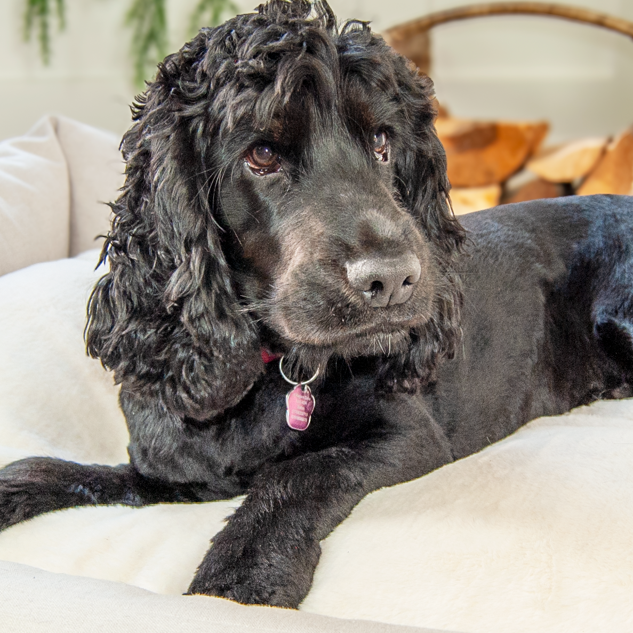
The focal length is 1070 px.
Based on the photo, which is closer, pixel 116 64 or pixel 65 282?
pixel 65 282

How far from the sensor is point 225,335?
1640 millimetres

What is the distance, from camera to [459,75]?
533 centimetres

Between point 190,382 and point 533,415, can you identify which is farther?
point 533,415

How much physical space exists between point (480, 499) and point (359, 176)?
53cm

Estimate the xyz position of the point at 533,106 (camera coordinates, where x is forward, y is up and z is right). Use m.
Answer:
(5.51, 1.09, 1.13)

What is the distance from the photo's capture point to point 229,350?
164cm

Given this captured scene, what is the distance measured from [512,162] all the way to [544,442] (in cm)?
312

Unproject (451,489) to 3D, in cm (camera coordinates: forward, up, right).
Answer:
(168, -27, 21)

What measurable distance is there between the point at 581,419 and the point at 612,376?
263 mm

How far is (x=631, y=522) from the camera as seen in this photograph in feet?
5.17

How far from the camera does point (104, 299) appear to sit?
1.80 metres

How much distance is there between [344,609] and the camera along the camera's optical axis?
1.48m

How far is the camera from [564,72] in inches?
218

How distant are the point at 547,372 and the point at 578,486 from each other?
0.55 metres

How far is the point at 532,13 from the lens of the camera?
3.93 meters

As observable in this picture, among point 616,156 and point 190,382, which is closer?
point 190,382

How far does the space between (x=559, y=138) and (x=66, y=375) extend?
4.00 metres

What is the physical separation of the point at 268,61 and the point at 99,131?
5.45ft

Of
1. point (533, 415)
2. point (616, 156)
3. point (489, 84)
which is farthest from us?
point (489, 84)

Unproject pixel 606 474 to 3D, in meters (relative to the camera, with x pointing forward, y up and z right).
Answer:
(1.71, -0.25, 0.47)

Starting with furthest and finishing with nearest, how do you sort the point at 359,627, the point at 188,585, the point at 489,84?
the point at 489,84 → the point at 188,585 → the point at 359,627

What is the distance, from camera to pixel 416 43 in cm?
460
